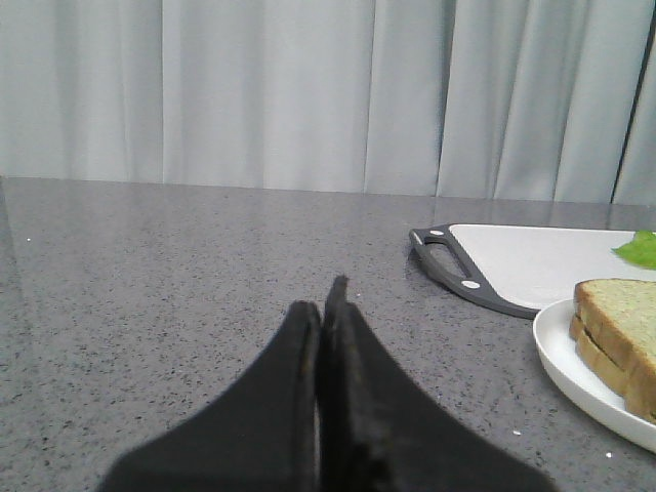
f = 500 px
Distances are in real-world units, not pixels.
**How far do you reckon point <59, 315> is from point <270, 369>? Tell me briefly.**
From point <59, 315> to point <270, 369> it is 33.5 cm.

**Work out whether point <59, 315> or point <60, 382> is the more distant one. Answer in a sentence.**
Of point <59, 315> and point <60, 382>, the one sitting further away is point <59, 315>.

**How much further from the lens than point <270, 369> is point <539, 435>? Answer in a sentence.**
Point <539, 435> is more remote from the camera than point <270, 369> by 17.5 cm.

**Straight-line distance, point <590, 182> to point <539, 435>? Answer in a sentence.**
Measured point to point, point <590, 182> and point <539, 435> are 63.1 cm apart.

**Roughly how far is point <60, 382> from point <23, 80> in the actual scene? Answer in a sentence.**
In the real scene, point <60, 382> and point <23, 80> are separated by 60.7 cm, point to point.

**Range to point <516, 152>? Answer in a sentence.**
The estimated depth of point <516, 152> from the camera is 77.5 cm.

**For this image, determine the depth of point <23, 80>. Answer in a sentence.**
The estimated depth of point <23, 80> from the camera is 73.1 cm.

